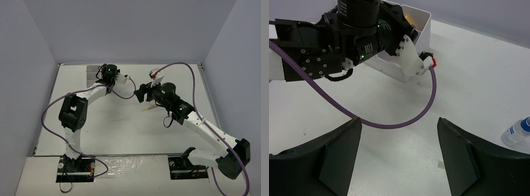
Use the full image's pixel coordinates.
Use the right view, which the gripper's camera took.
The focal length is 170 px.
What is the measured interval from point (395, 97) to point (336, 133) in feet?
1.242

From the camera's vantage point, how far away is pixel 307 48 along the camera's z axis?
20.9 centimetres

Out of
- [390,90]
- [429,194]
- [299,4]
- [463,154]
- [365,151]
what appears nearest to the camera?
[463,154]

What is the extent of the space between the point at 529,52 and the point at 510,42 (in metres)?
0.064

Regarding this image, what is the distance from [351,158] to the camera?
4.73 inches

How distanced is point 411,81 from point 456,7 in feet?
0.989

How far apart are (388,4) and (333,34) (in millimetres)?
154

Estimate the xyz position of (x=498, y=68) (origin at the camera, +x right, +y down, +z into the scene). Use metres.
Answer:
(0.275, -0.080, 0.464)

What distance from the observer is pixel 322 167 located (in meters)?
0.077

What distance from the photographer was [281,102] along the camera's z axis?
1.791 feet

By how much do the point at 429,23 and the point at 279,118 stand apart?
52.8cm

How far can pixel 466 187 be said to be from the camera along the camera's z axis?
82 mm

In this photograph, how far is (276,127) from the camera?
502 millimetres

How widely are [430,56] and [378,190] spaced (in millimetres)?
311

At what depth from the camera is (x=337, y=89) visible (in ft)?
1.737

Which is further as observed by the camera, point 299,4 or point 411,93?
point 299,4

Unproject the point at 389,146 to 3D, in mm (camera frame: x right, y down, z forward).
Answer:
(-24, 120, 415)

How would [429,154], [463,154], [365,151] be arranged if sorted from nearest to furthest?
[463,154] → [429,154] → [365,151]

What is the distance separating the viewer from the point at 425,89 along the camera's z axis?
47.5 centimetres

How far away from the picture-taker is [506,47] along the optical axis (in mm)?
492

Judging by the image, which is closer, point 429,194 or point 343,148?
point 343,148

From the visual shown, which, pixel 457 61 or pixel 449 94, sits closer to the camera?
pixel 449 94

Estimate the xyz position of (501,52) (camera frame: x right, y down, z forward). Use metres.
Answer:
(0.299, -0.134, 0.488)
